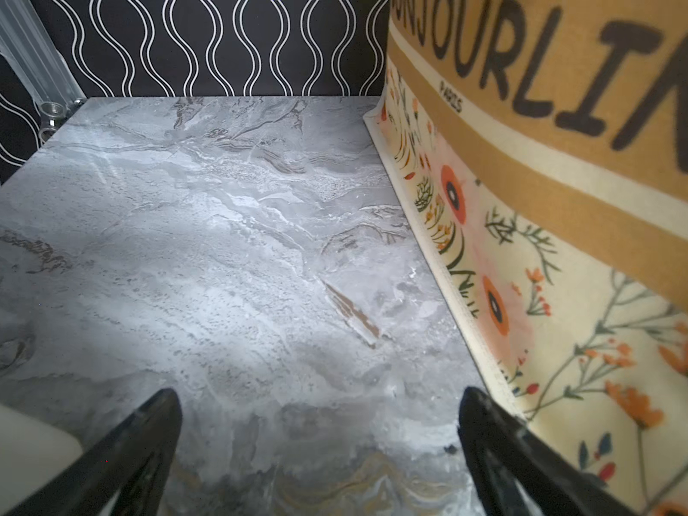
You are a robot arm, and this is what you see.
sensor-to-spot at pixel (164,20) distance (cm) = 31.7
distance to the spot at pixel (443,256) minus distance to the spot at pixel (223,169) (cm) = -5.2
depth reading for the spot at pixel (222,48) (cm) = 34.6
